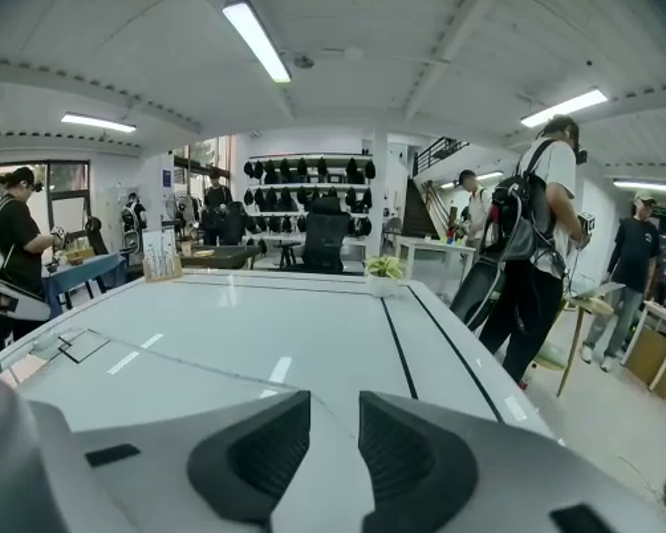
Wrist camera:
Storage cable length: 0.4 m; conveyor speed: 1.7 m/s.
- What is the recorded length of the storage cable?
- 0.4 m
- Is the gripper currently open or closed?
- It is open.
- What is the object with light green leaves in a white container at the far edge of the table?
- It is a small potted plant.
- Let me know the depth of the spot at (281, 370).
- 0.18 m
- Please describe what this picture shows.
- The picture shows a wide-angle view over a white table with dark lines, with two dark gripper fingers in the foreground and several people, desks and shelves of dark items in a bright workshop-like room behind it.
